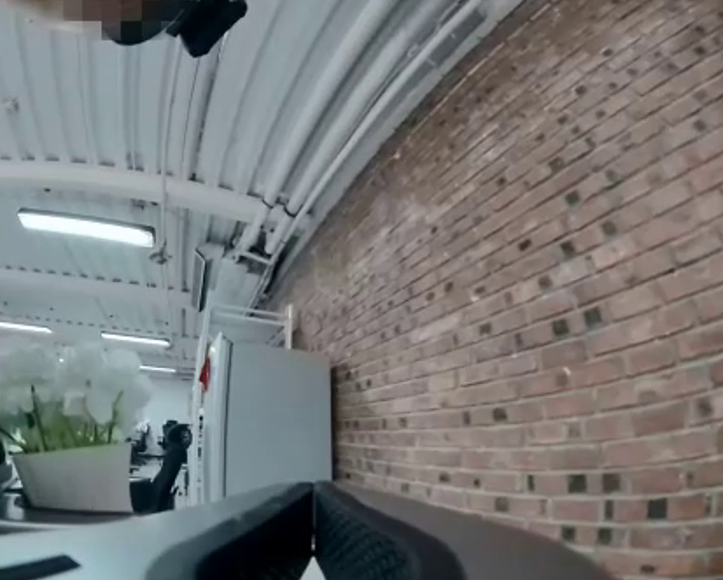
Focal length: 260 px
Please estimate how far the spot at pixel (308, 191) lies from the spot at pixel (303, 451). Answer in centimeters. I get 140.7 cm.
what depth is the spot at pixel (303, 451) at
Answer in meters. The spot at pixel (303, 451) sits about 0.954 m away.
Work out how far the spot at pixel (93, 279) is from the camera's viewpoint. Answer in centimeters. Depth: 237.9 cm.
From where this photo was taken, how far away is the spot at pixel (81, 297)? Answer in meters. The spot at pixel (81, 297) sits about 2.582 m away.
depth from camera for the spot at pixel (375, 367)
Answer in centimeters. Estimated at 105.9 cm.
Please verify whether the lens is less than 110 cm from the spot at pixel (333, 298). no
